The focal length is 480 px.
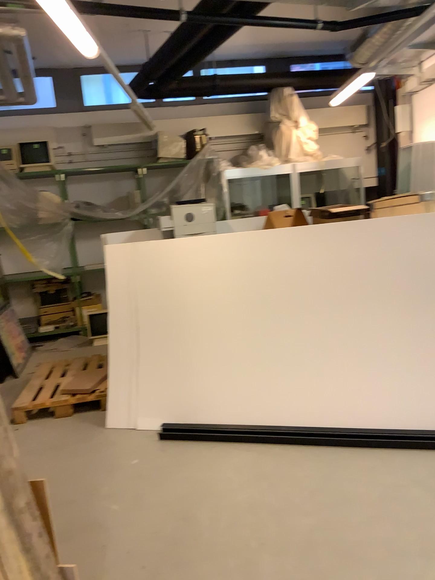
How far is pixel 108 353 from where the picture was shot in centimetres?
364

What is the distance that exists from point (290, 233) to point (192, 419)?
150 centimetres

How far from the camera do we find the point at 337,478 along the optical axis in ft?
8.74

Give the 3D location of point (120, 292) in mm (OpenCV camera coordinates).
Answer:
(-737, 66, 3680)

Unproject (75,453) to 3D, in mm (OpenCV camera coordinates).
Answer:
(-948, 1134, 3221)

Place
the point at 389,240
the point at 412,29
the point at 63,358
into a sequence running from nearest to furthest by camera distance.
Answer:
1. the point at 389,240
2. the point at 412,29
3. the point at 63,358

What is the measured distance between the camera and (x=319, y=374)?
3.24 meters

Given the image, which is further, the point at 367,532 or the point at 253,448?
the point at 253,448

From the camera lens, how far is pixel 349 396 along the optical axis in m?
3.17

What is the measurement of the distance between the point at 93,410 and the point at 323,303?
2.08 m

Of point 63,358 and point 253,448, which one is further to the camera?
point 63,358

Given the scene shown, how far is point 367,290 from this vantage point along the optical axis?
10.3 feet

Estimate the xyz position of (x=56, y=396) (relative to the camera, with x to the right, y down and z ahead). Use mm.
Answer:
(-1311, 925, 3947)

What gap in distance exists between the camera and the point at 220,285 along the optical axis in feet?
11.4

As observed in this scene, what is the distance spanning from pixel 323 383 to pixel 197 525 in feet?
4.24

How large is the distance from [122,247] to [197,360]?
40.6 inches

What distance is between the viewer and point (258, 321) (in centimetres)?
338

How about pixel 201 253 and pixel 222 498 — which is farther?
pixel 201 253

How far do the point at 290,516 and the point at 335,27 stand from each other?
12.5ft

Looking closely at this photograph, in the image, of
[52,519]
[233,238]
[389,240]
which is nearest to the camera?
[52,519]

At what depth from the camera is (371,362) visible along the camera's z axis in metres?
3.14

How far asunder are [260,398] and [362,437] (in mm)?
710

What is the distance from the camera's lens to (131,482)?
9.23ft
